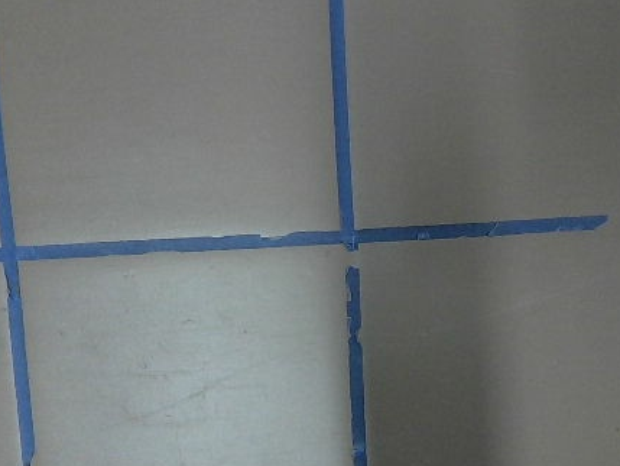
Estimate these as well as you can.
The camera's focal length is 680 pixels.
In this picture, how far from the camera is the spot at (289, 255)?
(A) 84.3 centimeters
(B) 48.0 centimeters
B
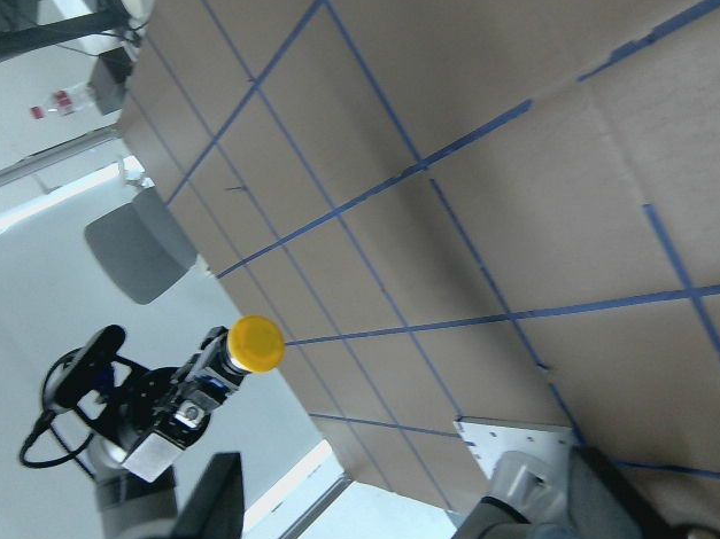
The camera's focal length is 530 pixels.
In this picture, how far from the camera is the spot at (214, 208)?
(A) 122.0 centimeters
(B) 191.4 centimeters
A
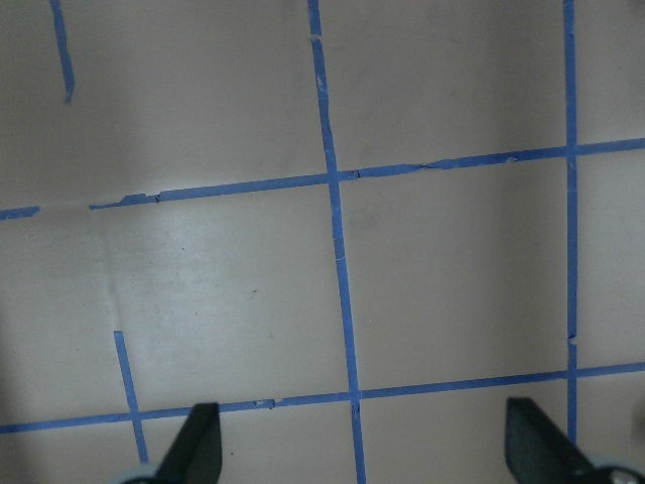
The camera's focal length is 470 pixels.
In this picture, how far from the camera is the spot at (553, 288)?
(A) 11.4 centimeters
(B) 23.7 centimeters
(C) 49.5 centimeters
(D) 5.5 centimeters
C
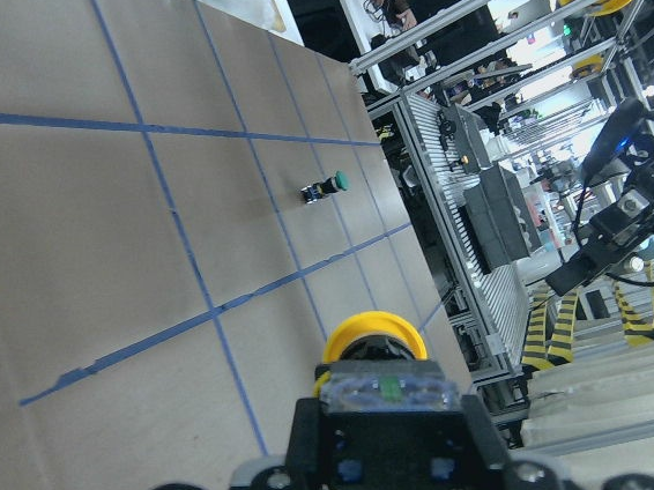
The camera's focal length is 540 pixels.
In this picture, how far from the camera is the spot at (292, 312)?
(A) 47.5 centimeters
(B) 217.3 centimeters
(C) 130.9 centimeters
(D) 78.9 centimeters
D
